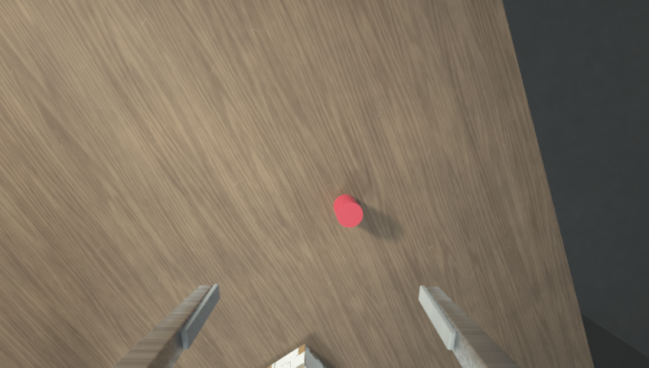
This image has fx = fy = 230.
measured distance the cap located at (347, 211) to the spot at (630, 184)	1537 millimeters
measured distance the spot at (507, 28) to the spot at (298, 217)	273 millimeters
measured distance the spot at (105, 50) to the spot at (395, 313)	395 millimeters
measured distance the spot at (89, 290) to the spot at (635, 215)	1838 millimeters
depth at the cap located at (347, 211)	218 millimeters
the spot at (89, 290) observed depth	249 millimeters
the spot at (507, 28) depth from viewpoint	222 millimeters
